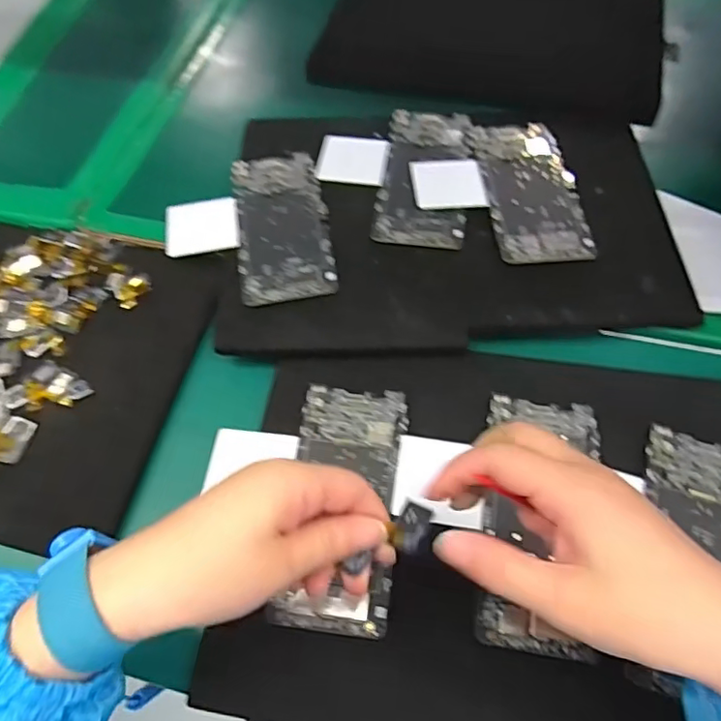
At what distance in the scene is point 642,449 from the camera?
368 millimetres

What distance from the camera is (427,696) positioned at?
1.372ft

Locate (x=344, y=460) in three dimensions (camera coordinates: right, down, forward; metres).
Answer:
(-0.011, 0.067, 0.380)

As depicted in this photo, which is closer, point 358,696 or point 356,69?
point 358,696

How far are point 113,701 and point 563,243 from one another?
399mm

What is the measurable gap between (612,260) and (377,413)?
0.214 meters

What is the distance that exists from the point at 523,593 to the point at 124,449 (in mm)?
290

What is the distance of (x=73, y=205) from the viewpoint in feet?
1.605

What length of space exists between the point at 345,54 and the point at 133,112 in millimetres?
226

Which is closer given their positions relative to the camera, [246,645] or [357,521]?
[357,521]

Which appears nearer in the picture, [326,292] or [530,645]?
[530,645]

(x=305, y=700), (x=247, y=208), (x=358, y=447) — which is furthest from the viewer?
(x=247, y=208)

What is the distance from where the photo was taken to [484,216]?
45.1cm

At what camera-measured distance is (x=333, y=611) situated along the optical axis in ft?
1.096

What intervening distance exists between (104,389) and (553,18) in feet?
1.825

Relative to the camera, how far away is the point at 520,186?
18.14 inches

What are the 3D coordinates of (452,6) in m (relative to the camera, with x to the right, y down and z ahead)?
(0.099, -0.382, 0.602)

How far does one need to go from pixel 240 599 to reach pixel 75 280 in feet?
1.141

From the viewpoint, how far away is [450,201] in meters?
0.459

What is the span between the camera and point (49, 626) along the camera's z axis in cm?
21.0

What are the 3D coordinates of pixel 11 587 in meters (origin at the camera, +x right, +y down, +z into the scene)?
(-0.150, 0.098, 0.245)

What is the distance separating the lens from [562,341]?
40.2 cm

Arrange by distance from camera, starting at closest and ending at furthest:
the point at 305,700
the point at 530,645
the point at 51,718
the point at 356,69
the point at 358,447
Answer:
1. the point at 51,718
2. the point at 530,645
3. the point at 358,447
4. the point at 305,700
5. the point at 356,69
